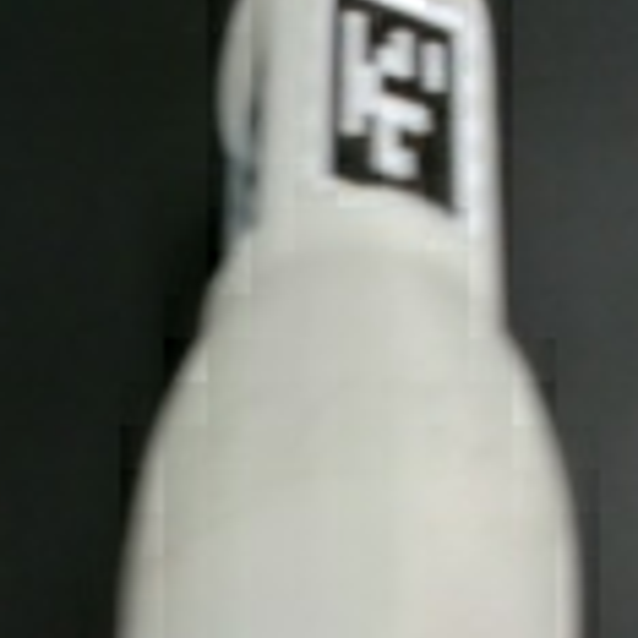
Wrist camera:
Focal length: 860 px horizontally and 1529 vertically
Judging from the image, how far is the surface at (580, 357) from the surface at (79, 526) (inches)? That's roughly 3.8 inches.
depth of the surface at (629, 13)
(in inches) I'd estimate 7.3 inches.
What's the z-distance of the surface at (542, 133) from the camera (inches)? 7.0 inches or so.
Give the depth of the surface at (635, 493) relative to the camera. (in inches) Looks like 6.4 inches.
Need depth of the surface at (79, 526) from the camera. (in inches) It's about 6.0 inches away.
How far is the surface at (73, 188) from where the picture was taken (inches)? 6.6 inches.
